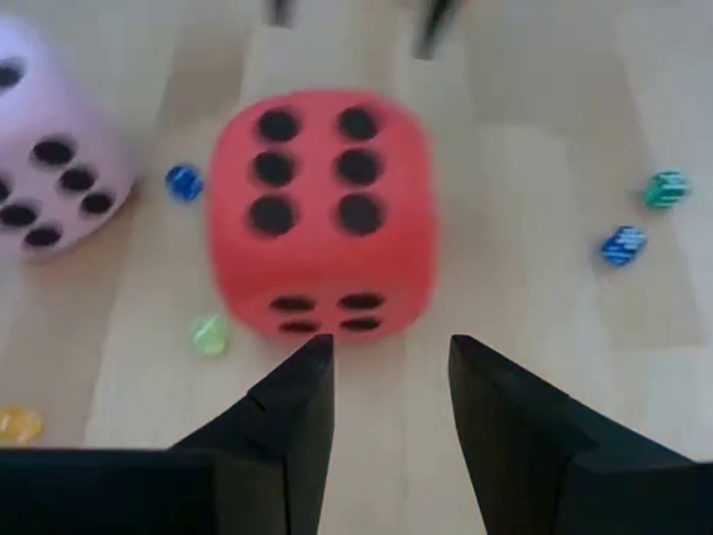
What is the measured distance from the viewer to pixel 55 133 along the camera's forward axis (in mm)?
191

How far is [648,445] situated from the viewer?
0.063 m

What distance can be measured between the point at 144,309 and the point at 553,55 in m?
0.279

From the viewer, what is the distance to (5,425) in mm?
203

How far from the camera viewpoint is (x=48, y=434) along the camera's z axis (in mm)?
203

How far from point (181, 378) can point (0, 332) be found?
0.306ft

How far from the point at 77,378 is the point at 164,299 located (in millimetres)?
51

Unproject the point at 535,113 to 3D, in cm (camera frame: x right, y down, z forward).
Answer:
(10.3, -8.8, 28.0)

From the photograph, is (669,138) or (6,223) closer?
(6,223)

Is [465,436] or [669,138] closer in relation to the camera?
[465,436]

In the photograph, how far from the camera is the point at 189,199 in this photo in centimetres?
25.3

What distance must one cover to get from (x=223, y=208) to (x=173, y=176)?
4.17 inches

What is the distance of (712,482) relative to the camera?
0.131 feet

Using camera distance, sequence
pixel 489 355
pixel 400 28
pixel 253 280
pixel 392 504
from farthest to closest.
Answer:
pixel 400 28 > pixel 392 504 > pixel 253 280 > pixel 489 355

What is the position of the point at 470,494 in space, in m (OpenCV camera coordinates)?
(0.046, 0.092, 0.195)

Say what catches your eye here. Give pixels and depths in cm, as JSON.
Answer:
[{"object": "red die", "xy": [321, 220], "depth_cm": 15.7}]

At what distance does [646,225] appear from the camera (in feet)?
0.817

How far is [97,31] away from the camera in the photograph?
0.308m
